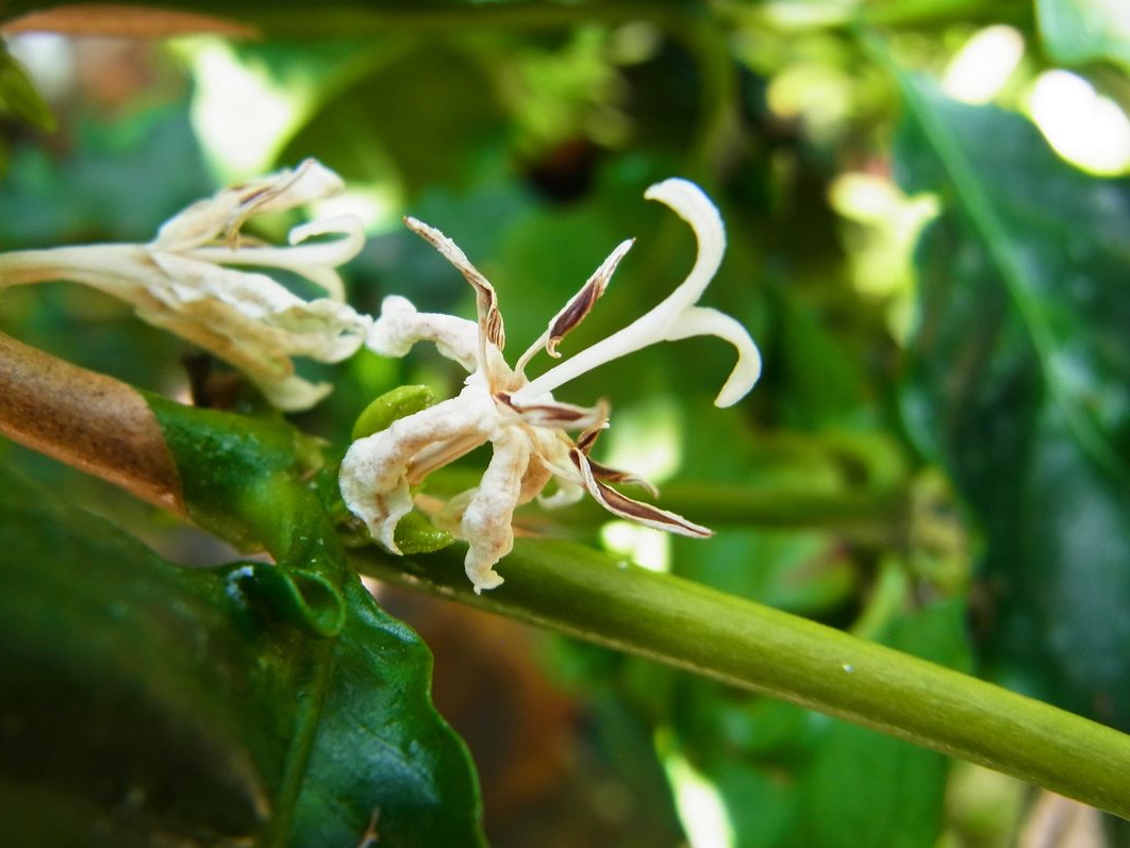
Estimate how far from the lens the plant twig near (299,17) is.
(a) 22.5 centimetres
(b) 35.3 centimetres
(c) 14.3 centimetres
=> c
